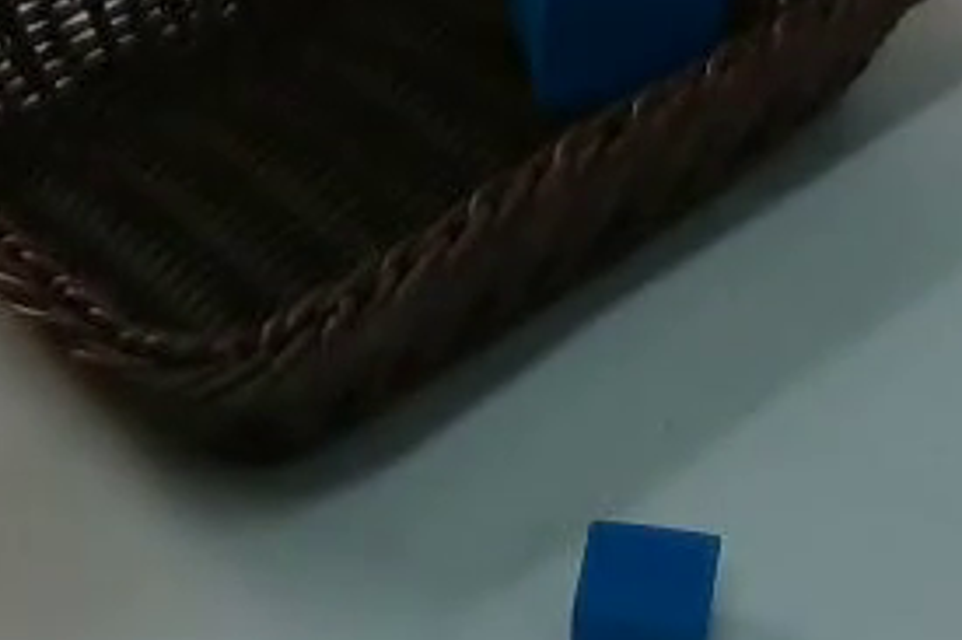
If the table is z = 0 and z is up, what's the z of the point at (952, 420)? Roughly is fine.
0.00 m

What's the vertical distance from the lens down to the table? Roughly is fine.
0.38 m

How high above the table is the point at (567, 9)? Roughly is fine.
0.05 m

